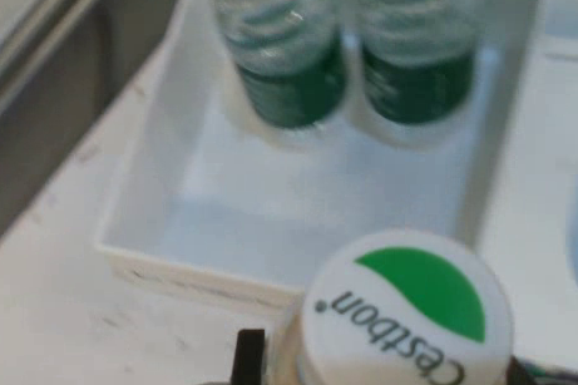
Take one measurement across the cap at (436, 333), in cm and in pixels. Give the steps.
True span ≈ 3.6 cm
Edge pixels: (302, 330), (511, 336)
Span in the image = √((511 − 302)² + (336 − 330)²) = 209 px
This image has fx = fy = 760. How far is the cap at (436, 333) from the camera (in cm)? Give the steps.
Depth = focal length × true span / span in the image = 760 × 3.6 / 209 = 13.1 cm
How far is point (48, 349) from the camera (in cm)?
48.0
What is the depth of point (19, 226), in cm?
51.5
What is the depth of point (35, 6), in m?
0.60
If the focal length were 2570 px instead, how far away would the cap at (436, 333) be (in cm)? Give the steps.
Depth = focal length × true span / span in the image = 2570 × 3.6 / 209 = 44.3 cm
